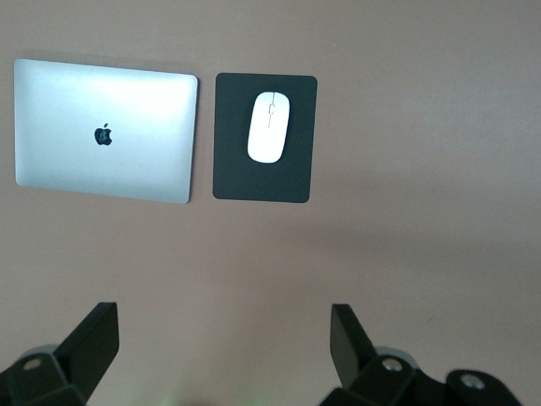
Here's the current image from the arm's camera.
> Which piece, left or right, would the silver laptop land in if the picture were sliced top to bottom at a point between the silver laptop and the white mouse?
left
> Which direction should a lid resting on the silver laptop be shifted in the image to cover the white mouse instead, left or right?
right
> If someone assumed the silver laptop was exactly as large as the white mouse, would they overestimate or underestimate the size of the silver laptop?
underestimate
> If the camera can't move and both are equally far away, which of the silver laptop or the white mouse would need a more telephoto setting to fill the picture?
the white mouse
